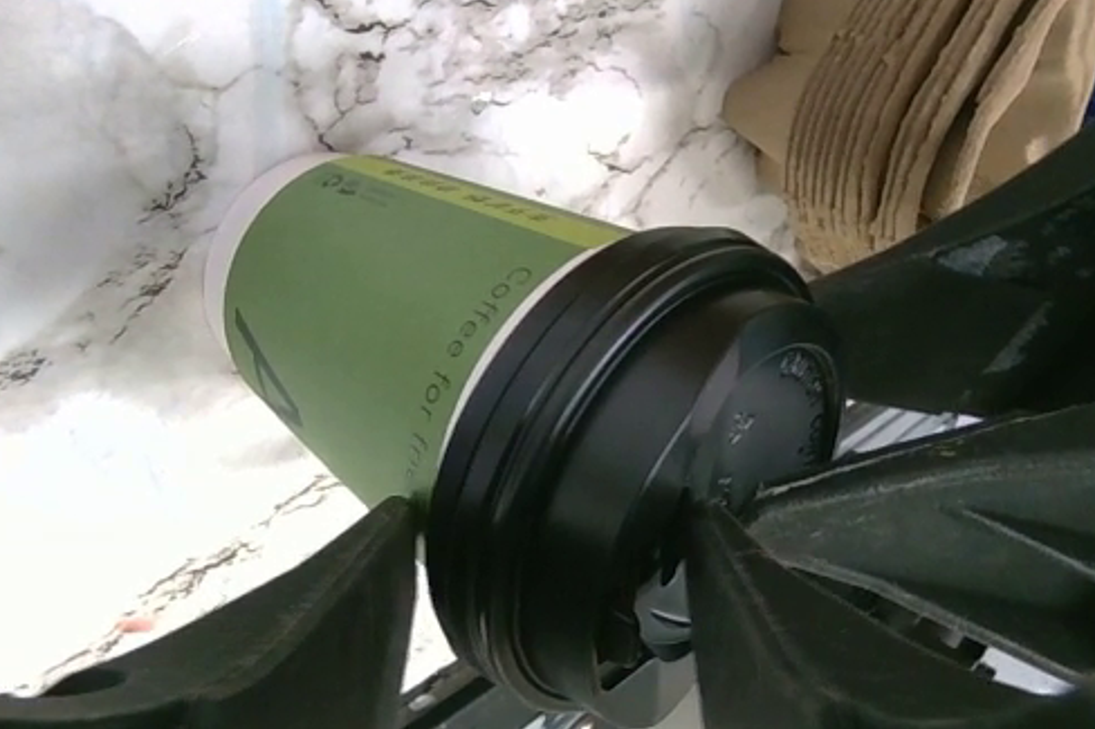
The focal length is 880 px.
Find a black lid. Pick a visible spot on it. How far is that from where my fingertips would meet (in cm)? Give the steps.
Where the fingertips would meet: at (549, 518), depth ~ 14.9 cm
Black lid: at (667, 380), depth ~ 12.9 cm
Forward = object depth - fingertip depth = 12.9 - 14.9 = -2.0 cm
Right of the fingertips ~ 1.8 cm
Down from the fingertips ~ -2.3 cm
Total distance = sqrt(forward**2 + right**2 + down**2) = sqrt((-2.0)**2 + 1.8**2 + (-2.3)**2) = 3.5 cm
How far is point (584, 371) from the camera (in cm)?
12.9
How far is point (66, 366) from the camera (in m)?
0.18
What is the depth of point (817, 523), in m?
0.15
